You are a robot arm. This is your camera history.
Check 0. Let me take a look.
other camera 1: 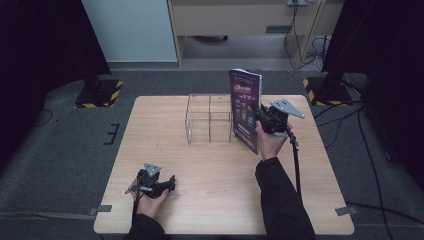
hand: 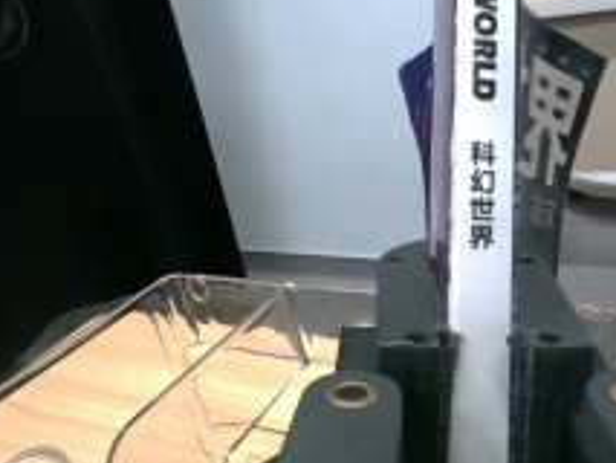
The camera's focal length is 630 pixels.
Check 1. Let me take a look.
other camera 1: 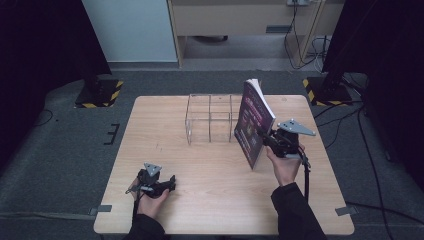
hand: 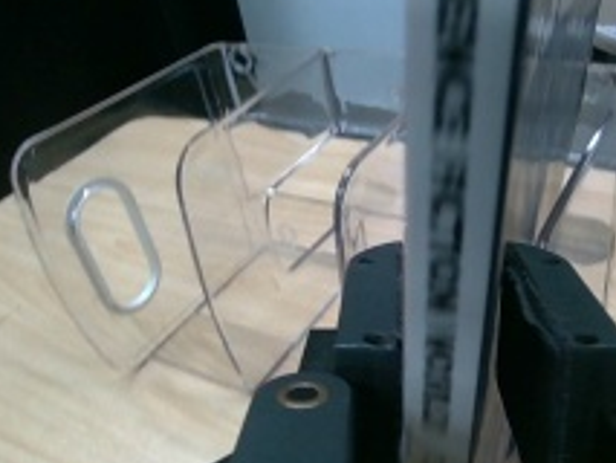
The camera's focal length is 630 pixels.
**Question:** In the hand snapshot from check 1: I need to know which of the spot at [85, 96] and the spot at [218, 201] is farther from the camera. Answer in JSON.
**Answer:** {"result": "spot at [85, 96]"}

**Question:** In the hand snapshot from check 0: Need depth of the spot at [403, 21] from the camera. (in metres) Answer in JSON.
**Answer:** {"result_m": 1.43}

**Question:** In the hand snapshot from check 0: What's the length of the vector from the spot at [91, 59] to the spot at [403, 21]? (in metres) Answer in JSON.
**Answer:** {"result_m": 0.70}

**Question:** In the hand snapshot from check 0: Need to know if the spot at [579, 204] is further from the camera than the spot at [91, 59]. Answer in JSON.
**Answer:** {"result": true}

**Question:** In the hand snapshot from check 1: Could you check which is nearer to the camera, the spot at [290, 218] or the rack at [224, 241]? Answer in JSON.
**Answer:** {"result": "rack at [224, 241]"}

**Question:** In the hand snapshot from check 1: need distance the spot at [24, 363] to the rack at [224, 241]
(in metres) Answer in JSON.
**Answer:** {"result_m": 0.18}

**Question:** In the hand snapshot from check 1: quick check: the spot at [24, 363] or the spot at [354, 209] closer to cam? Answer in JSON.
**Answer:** {"result": "spot at [354, 209]"}

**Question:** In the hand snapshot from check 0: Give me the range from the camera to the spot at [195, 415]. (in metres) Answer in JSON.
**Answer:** {"result_m": 0.27}

